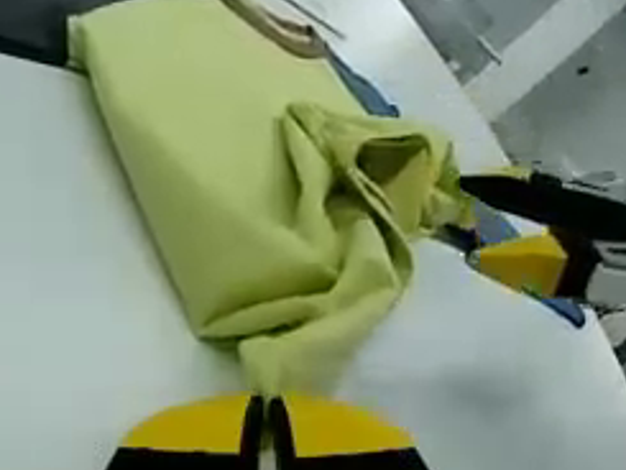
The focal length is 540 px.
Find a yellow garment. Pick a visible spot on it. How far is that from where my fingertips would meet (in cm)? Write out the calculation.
Where the fingertips would meet: at (250, 376), depth ~ 12.4 cm
Yellow garment: at (282, 200), depth ~ 22.3 cm
Forward = object depth - fingertip depth = 22.3 - 12.4 = 9.9 cm
Right of the fingertips ~ 1.1 cm
Down from the fingertips ~ -3.7 cm
Distance = sqrt(forward**2 + right**2 + down**2) = sqrt(9.9**2 + 1.1**2 + (-3.7)**2) = 10.6 cm
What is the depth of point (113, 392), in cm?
13.5
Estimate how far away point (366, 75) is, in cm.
51.0
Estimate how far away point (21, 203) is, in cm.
15.4
